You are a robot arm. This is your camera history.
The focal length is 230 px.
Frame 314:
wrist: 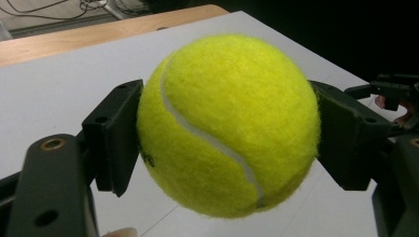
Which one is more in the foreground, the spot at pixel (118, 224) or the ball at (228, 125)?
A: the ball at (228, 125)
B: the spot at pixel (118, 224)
A: the ball at (228, 125)
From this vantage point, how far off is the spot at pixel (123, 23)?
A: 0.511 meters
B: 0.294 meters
A: 0.511 meters
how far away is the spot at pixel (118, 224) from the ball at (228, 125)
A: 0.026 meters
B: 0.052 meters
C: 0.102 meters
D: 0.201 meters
D: 0.201 meters
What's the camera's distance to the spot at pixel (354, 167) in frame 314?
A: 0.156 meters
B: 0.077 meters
B: 0.077 meters
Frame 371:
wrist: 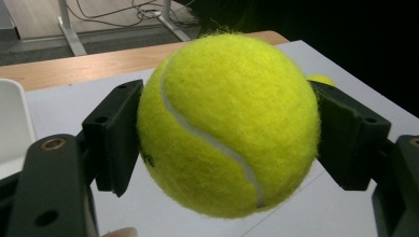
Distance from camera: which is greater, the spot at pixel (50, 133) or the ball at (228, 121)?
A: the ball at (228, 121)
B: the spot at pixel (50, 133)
B: the spot at pixel (50, 133)
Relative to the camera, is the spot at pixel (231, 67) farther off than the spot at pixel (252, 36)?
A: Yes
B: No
B: No
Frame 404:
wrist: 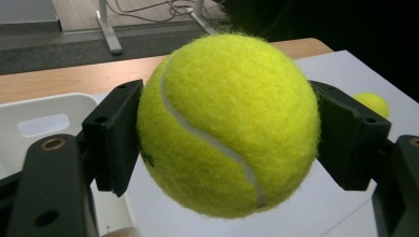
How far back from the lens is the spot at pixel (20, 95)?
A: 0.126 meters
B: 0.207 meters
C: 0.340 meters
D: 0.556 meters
C: 0.340 meters
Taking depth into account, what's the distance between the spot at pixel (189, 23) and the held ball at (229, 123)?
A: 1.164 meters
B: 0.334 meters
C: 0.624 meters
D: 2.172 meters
D: 2.172 meters
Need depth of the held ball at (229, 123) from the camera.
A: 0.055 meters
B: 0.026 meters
A: 0.055 meters
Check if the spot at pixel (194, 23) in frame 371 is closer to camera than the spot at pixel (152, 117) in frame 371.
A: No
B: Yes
A: No
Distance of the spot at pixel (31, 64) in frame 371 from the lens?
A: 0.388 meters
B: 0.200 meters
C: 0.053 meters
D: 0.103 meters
A: 0.388 meters
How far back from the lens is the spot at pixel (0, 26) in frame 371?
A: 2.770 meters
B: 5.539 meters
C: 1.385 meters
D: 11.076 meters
C: 1.385 meters
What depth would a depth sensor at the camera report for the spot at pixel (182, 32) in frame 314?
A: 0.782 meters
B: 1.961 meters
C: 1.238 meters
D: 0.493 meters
D: 0.493 meters
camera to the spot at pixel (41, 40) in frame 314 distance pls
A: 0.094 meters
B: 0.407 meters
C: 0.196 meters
B: 0.407 meters
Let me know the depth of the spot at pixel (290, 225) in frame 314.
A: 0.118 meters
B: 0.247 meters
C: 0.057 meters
B: 0.247 meters
